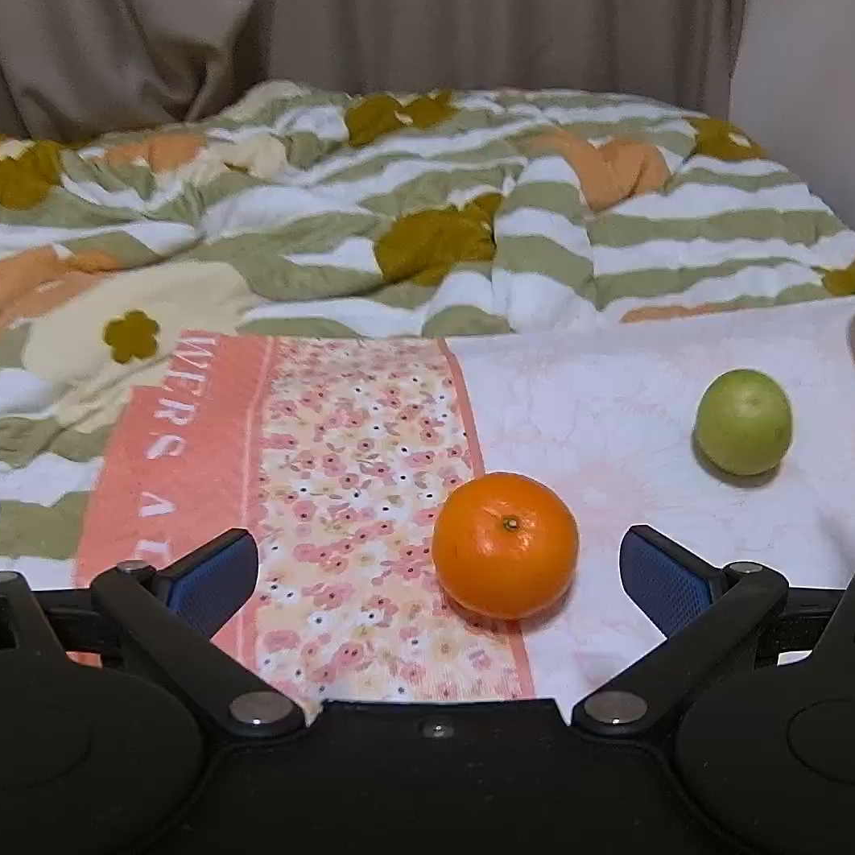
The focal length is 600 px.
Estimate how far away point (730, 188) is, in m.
0.861
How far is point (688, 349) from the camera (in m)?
0.349
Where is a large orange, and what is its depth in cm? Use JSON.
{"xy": [503, 551], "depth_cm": 21.5}
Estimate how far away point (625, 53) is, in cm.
128.6
